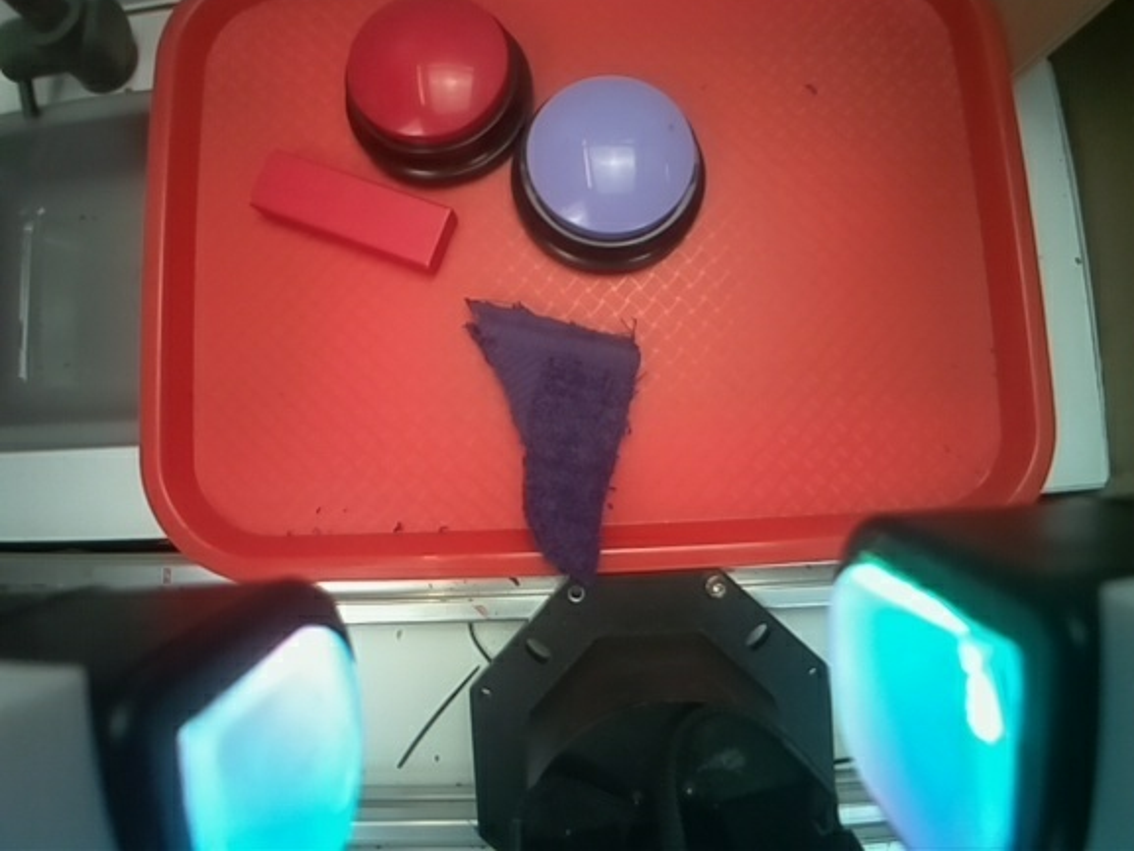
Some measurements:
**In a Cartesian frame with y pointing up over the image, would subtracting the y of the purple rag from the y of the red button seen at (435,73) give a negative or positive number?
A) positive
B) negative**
A) positive

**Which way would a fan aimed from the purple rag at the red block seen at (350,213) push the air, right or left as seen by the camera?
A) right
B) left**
B) left

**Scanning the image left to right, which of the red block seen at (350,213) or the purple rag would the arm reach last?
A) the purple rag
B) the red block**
A) the purple rag

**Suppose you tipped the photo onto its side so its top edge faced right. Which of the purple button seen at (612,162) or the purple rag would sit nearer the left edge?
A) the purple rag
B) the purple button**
A) the purple rag

